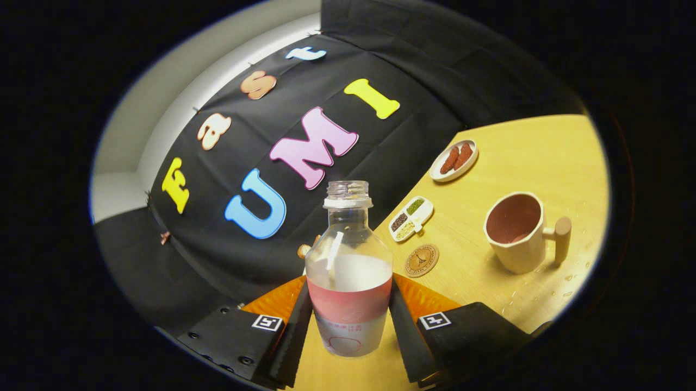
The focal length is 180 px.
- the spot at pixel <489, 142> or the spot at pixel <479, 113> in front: the spot at pixel <489, 142>
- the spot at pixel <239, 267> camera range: 72.7 centimeters
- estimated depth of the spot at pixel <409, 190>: 77.7 centimeters
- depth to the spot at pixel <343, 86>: 70.2 centimeters
